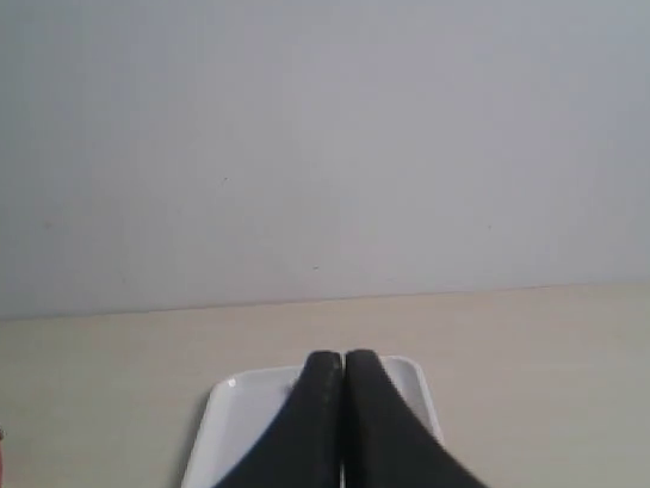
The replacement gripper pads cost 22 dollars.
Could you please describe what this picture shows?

A dark gripper reaches over a white tray on a light tan surface in front of a plain pale wall, with a small part of something red at the left edge.

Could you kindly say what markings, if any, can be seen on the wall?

The wall is mostly plain, with a few small dark specks.

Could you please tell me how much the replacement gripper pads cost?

22 dollars

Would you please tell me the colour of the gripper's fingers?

The gripper's fingers are black.

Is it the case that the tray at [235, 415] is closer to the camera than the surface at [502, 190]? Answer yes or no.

Yes.

